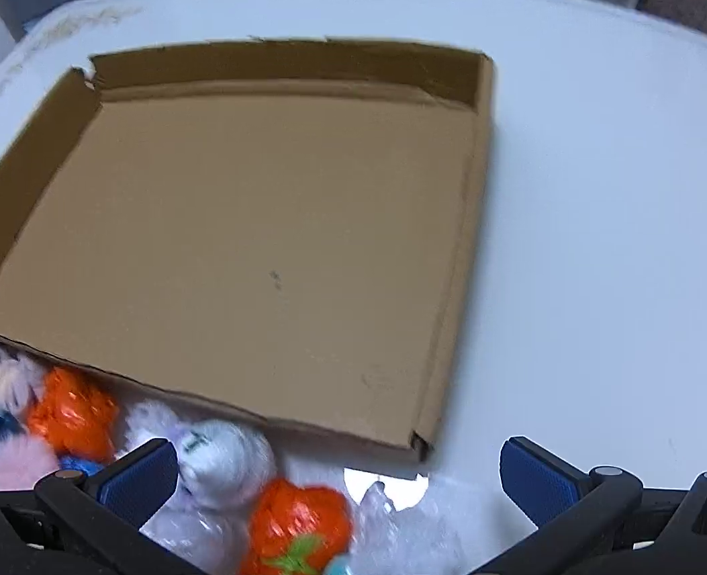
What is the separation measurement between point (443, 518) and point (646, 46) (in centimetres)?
36.9

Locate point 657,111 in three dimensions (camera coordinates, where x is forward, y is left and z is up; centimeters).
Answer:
(28.7, -20.5, 12.5)

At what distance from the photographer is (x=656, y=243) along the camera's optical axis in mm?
244

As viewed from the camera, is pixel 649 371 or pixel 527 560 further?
pixel 649 371

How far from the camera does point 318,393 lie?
0.223m

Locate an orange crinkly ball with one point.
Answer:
[73, 414]

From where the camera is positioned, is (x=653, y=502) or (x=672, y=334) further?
(x=672, y=334)

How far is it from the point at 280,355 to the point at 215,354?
1.33 inches

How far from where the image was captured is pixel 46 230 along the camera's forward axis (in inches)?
12.00

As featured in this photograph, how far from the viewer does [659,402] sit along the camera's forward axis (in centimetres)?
20.6

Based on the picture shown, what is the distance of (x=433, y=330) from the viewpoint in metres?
0.228

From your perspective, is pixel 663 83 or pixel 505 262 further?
pixel 663 83

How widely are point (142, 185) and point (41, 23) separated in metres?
0.439

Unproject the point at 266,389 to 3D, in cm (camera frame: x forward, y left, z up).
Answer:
(22.7, 4.0, -4.6)

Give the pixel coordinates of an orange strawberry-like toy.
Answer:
[299, 524]

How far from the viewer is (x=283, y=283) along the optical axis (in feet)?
0.832

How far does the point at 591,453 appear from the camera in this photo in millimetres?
202

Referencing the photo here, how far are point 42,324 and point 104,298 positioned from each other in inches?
1.86

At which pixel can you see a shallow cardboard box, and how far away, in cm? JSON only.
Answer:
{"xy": [248, 244], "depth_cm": 26.8}

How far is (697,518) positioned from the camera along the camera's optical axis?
67mm
